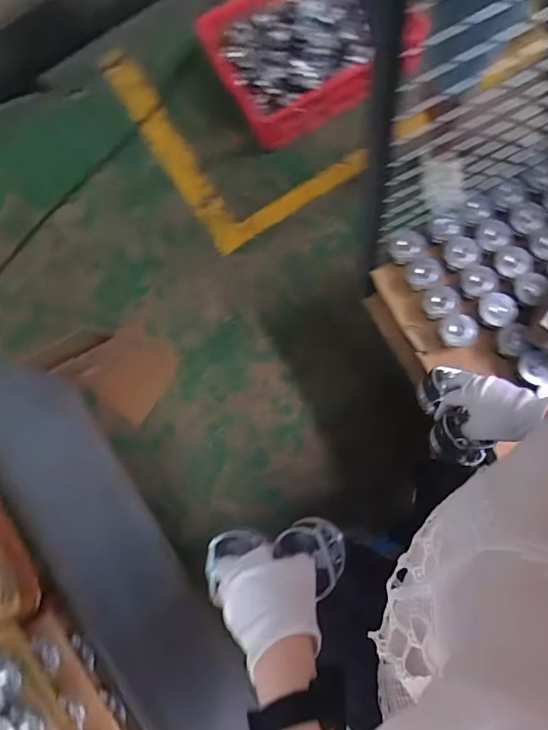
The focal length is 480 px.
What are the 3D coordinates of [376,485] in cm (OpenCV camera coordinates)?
(29.5, 34.5, 130.9)

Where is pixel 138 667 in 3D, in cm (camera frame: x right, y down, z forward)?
(-23.8, 54.2, 84.1)

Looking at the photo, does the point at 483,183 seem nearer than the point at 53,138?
Yes

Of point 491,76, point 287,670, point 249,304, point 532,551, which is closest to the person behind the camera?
point 532,551

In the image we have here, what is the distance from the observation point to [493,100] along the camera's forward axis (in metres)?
0.747

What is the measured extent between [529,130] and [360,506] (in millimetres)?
973

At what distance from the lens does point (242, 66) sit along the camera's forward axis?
4.827ft

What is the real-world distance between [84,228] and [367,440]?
3.584ft

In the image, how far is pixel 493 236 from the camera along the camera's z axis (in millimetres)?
1018

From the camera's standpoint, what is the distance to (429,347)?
1052 mm

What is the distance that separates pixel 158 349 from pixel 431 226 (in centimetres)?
90.2

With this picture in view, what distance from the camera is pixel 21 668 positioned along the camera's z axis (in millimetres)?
703

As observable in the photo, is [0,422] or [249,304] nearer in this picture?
[0,422]

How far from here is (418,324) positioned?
3.440ft

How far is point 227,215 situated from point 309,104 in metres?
0.413

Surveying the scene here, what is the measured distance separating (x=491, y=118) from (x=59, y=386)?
3.411 feet

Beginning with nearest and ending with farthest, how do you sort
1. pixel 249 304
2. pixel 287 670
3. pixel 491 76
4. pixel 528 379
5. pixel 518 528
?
pixel 518 528 → pixel 287 670 → pixel 491 76 → pixel 528 379 → pixel 249 304

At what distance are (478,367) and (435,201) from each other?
1.205ft

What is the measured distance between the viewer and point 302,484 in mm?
1358

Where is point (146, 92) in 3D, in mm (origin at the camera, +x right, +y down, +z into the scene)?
(-403, -876, 1662)

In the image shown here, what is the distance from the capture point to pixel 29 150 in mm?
1706

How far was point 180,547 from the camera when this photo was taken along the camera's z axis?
4.577ft

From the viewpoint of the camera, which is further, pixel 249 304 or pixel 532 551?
pixel 249 304
